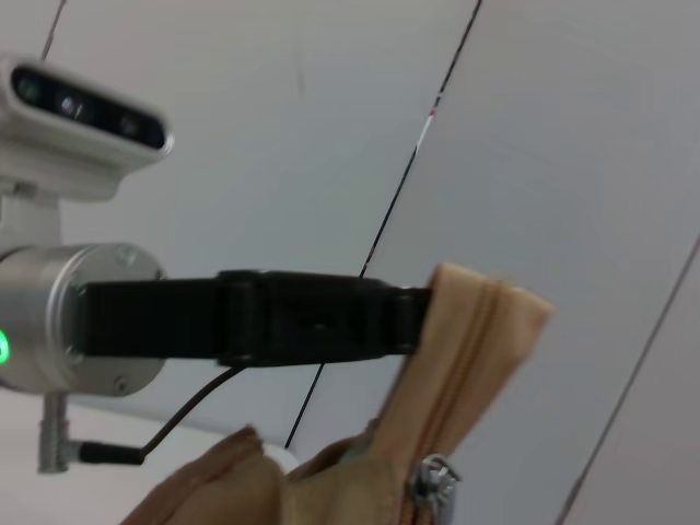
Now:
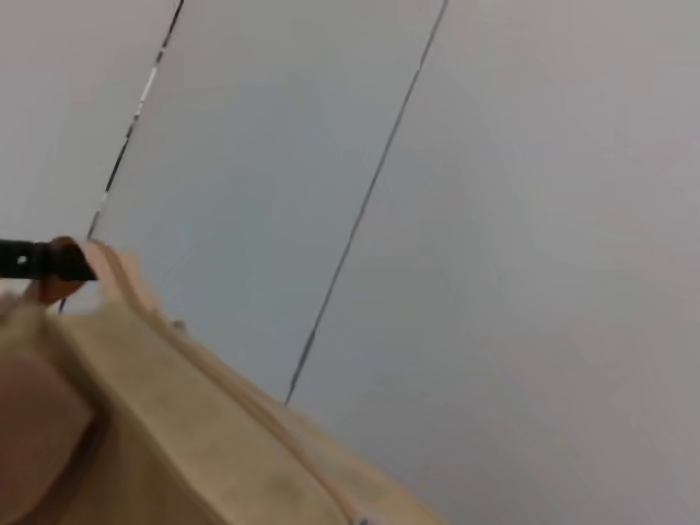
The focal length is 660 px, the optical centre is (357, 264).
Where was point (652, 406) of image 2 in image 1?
out of view
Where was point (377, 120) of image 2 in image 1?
out of view
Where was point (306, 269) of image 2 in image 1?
[589, 380]
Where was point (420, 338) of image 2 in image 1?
out of view
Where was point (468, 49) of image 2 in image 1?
out of view
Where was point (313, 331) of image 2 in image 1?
[594, 464]
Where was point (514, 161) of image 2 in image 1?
out of view
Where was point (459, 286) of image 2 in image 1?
out of view
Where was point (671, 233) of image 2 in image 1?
out of view
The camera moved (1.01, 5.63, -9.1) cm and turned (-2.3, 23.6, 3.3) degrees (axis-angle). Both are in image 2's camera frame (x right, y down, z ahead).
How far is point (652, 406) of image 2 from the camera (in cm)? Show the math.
Same point in image 1: out of view, so can't triangulate
Depth ≈ 41.7 cm
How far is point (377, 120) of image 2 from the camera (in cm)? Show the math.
Same point in image 1: out of view, so can't triangulate
Depth ≈ 60.4 cm
